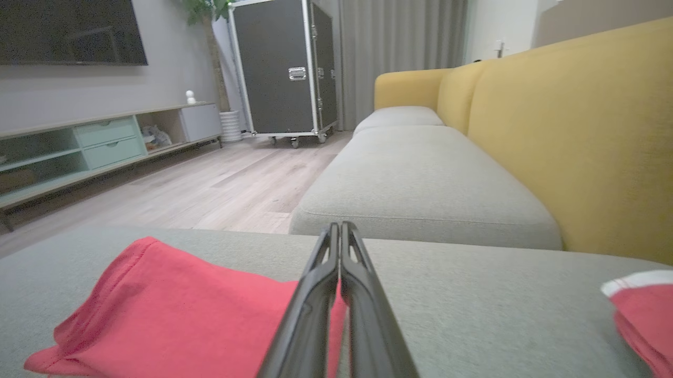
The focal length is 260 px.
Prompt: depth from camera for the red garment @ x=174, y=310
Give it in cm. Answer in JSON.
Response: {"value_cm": 19.8}

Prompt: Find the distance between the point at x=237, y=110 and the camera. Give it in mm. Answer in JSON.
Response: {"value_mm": 3135}

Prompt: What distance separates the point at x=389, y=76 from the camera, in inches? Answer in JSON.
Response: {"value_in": 98.2}

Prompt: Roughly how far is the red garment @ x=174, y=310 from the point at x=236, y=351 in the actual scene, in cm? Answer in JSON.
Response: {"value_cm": 6.6}

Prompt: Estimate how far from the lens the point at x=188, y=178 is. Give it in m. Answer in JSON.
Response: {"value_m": 1.949}

